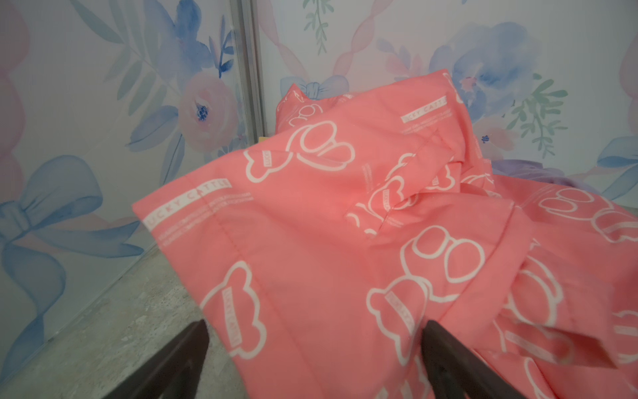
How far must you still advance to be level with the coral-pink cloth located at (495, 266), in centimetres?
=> 2.2 centimetres
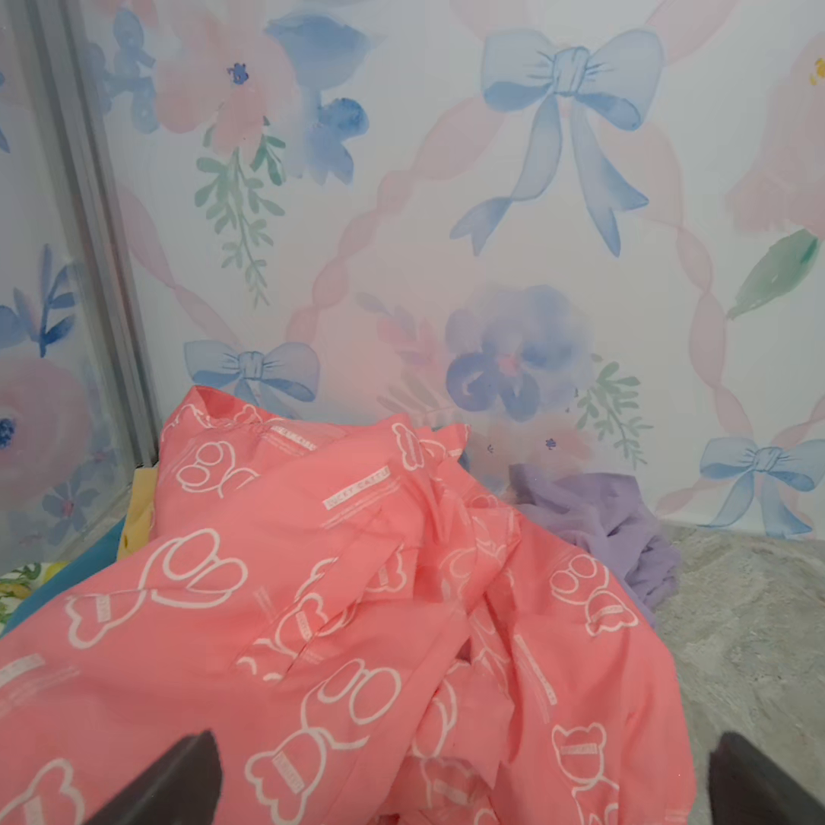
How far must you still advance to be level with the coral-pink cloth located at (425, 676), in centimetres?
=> 10.1 centimetres
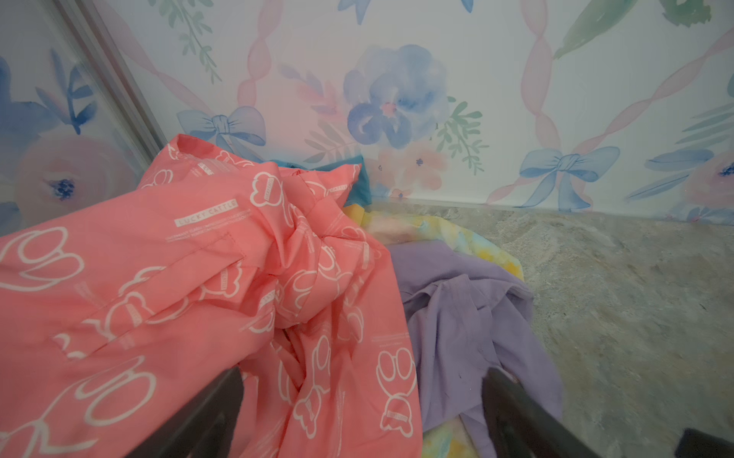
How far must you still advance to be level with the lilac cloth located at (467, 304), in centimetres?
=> 15.4 centimetres
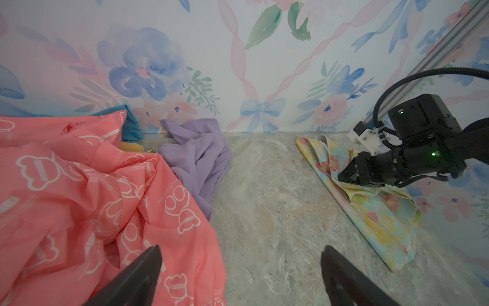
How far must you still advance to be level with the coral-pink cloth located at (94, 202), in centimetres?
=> 9.7 centimetres
